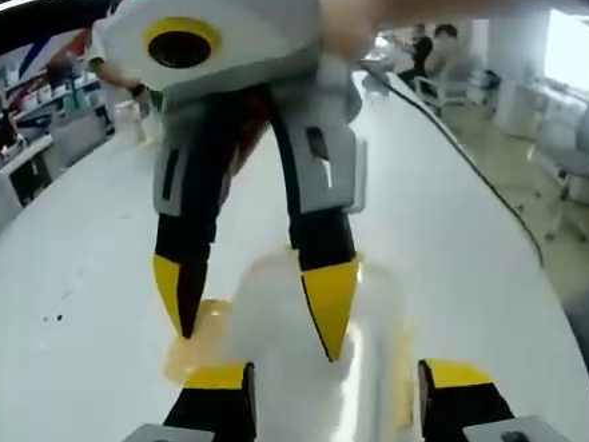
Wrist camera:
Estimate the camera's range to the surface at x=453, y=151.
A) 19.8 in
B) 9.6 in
A) 19.8 in
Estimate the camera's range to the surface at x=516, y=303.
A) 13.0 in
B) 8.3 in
B) 8.3 in
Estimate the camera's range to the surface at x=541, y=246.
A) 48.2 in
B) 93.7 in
A) 48.2 in
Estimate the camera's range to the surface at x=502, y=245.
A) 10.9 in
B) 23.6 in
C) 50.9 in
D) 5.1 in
A) 10.9 in
